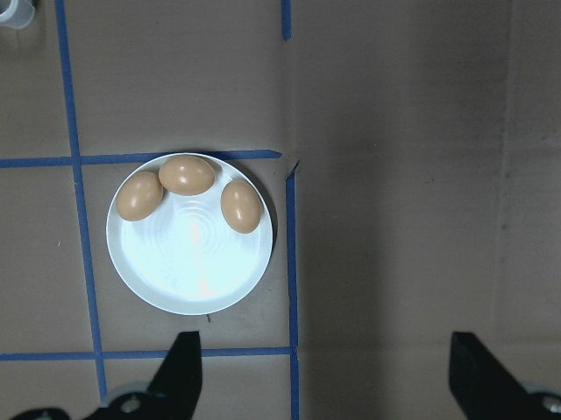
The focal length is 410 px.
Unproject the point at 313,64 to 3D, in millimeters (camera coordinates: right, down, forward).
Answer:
(31, -157, 435)

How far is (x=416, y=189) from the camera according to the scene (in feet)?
1.50

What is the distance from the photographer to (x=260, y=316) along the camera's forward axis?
1.595 ft

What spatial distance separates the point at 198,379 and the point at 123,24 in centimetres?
41.2

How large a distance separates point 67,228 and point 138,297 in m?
0.12

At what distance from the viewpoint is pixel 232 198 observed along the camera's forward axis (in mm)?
426

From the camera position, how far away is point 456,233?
0.47 metres

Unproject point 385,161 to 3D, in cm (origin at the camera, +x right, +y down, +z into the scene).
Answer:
(11.3, -5.5, 45.2)

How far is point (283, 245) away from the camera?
18.52 inches

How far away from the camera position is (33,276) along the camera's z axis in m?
0.48

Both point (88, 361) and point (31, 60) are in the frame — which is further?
point (88, 361)

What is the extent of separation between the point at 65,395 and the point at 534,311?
0.58m

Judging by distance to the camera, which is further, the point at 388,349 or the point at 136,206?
the point at 388,349

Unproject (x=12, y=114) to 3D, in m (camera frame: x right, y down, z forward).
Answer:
(-0.300, -0.107, 0.447)

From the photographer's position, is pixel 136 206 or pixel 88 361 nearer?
pixel 136 206

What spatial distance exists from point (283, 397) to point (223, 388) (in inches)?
2.95

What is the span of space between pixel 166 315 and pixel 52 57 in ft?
1.04

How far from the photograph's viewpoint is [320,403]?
1.660 ft

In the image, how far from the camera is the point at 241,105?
443mm

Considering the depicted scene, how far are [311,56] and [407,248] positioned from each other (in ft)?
0.79

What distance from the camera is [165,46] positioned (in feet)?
1.42
